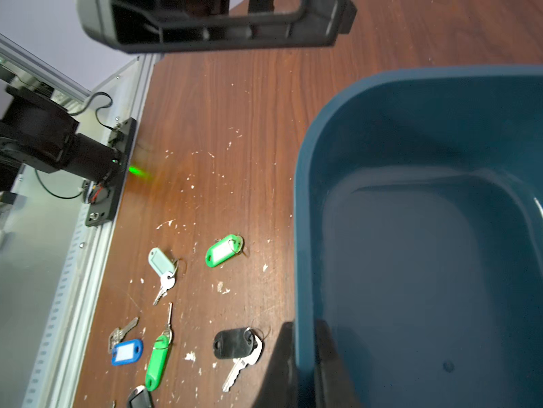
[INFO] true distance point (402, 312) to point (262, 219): 14.5 cm.
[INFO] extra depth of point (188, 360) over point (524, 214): 11.0 cm.
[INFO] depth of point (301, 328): 7.0 cm.
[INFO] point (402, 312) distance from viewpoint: 12.8 cm.
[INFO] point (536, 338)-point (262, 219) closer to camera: Point (536, 338).
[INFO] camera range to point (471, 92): 9.7 cm.
